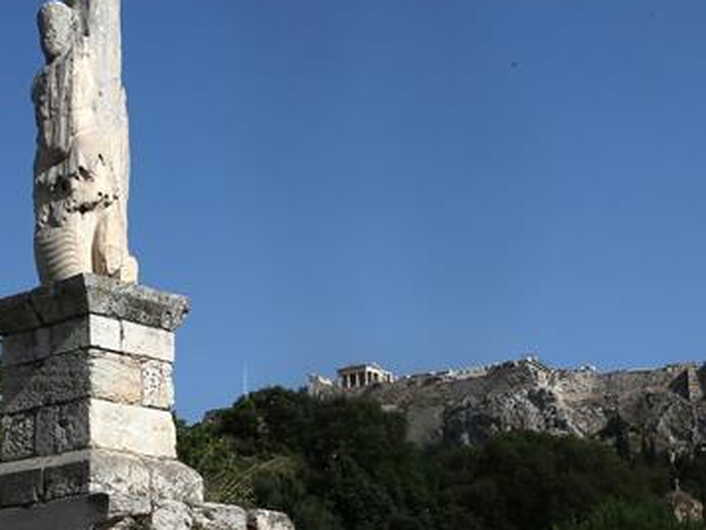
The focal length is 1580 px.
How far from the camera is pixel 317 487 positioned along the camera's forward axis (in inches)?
1843

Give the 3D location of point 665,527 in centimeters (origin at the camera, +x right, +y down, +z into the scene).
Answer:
(912, 764, 4574)

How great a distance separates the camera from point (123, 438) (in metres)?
9.95

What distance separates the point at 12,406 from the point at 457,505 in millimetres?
45162

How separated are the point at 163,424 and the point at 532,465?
51554 mm

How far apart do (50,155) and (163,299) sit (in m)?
1.29

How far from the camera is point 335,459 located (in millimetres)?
48561

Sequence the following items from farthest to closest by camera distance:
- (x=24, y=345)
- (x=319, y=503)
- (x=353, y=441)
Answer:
(x=353, y=441) > (x=319, y=503) > (x=24, y=345)

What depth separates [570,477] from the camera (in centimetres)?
6005

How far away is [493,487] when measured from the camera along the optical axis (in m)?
59.2

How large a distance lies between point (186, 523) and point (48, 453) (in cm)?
98

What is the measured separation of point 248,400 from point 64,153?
42.1m

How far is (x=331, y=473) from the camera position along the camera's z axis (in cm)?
4710

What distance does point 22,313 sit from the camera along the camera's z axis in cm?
1023

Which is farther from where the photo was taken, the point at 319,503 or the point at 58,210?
the point at 319,503

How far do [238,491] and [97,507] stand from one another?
22.9 ft

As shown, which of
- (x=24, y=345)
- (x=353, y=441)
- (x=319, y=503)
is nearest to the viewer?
(x=24, y=345)

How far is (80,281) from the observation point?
9951mm

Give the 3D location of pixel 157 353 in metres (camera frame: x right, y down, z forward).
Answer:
(-1.28, 0.58, 10.32)

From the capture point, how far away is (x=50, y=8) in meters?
11.0

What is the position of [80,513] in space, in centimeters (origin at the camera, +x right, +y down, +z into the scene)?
(-165, 150, 949)
